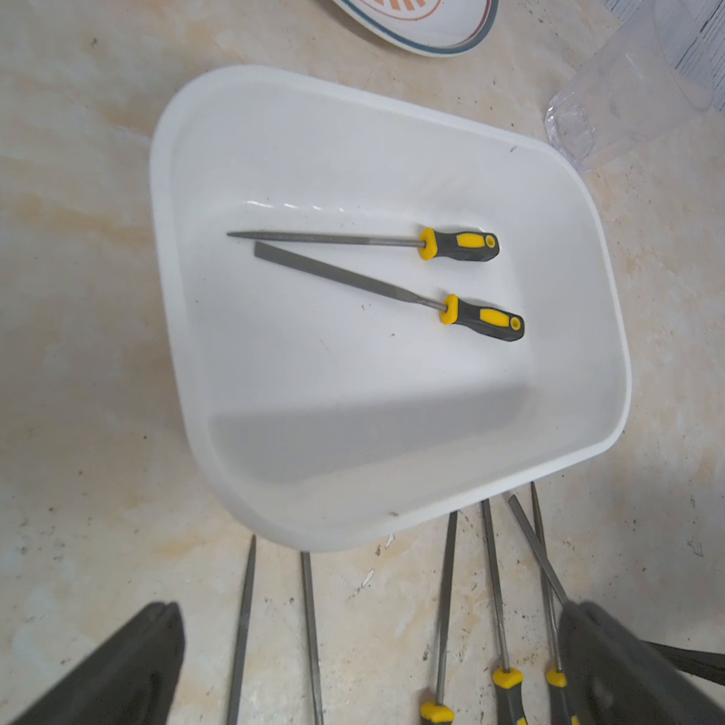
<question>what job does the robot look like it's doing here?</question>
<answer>putting small files into a tub</answer>
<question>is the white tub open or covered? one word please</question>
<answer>open</answer>
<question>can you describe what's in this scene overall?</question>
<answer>a white plastic tub sits on a beige, marble-look surface with two small files with black and yellow handles inside it. more files are lying on the surface below the tub, and a clear plastic cup and part of a patterned dish are near the top. dark, blurry gripper fingers show at the bottom corners.</answer>
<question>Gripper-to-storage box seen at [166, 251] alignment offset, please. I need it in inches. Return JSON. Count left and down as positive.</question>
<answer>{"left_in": 2.1, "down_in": -2.6}</answer>
